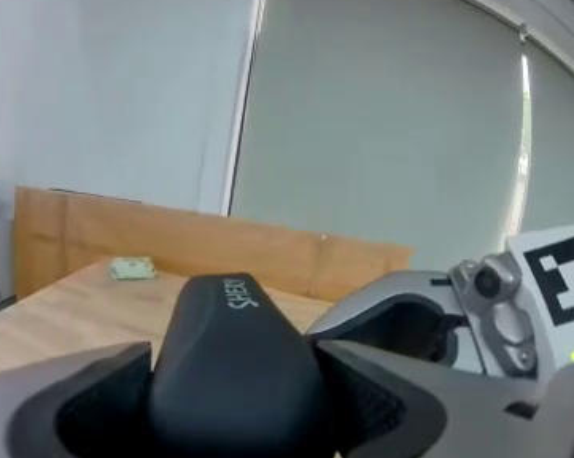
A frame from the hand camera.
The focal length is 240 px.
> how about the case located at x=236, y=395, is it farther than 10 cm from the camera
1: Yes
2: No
2: No
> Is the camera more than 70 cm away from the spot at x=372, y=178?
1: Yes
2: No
1: Yes
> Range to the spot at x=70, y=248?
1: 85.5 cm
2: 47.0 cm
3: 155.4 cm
1: 85.5 cm
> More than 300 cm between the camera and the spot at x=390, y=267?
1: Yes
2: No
2: No
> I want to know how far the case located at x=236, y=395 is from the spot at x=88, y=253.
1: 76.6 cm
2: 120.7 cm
2: 120.7 cm
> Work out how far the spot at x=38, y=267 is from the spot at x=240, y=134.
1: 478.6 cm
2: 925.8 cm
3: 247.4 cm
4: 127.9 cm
4: 127.9 cm
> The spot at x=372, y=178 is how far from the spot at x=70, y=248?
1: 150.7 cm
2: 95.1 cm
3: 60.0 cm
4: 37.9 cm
1: 150.7 cm
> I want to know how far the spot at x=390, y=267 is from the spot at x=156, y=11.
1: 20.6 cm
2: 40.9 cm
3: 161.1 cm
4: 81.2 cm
3: 161.1 cm
